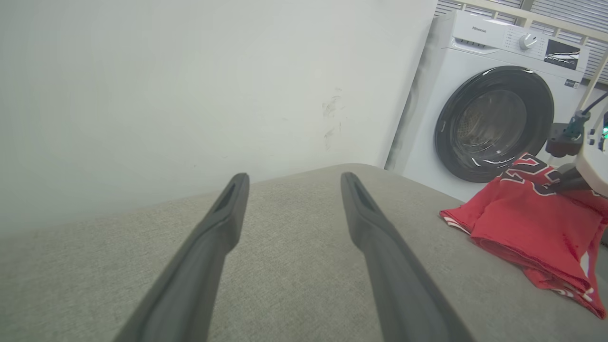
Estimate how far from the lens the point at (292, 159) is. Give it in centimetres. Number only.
69.0
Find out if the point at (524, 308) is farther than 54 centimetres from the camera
No
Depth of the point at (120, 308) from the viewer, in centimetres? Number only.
15.8
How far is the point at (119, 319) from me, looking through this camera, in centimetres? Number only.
15.1
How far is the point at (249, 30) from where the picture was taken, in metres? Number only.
0.477
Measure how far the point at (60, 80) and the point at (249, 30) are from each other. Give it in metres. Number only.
0.327
